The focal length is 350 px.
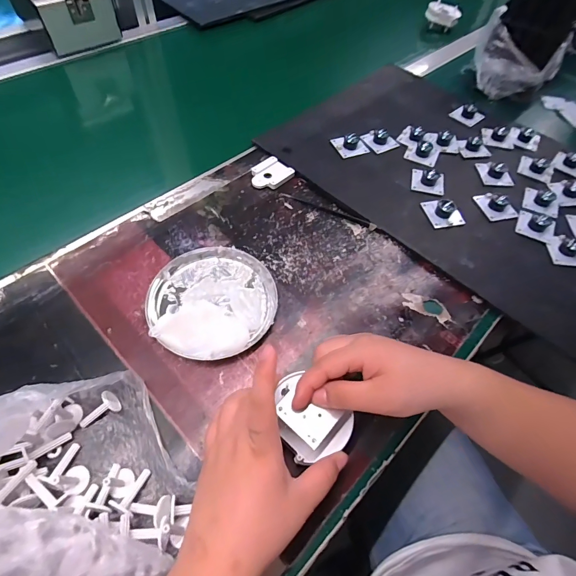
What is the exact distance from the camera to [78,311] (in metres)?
0.352

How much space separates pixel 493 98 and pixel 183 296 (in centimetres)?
63.3

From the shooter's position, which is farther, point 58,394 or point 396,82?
point 396,82

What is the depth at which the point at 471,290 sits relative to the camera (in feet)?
1.262

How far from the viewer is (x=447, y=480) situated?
0.453 metres

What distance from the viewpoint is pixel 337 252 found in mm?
412

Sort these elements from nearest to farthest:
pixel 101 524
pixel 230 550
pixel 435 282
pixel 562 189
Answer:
pixel 230 550
pixel 101 524
pixel 435 282
pixel 562 189

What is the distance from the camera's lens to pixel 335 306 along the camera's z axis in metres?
0.372

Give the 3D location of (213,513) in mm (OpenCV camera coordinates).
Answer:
(-47, 142, 220)

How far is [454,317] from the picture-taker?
1.220 ft

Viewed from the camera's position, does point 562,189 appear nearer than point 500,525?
No

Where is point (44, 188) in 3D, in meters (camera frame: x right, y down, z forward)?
(-0.558, -0.228, 0.799)

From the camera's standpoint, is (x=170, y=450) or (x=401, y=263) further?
(x=401, y=263)

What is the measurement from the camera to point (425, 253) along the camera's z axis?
16.04 inches

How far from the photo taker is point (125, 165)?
36.11 inches

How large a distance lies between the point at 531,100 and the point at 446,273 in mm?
476

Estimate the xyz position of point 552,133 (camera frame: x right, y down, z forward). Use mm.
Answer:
(449, -263, 592)

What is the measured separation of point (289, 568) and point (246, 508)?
81 millimetres

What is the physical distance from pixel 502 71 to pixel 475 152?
20.3cm

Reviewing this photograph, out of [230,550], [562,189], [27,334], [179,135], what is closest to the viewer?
[230,550]

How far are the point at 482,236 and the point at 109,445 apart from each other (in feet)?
1.499

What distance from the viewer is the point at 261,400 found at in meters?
0.240

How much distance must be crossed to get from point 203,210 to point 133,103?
0.567 m
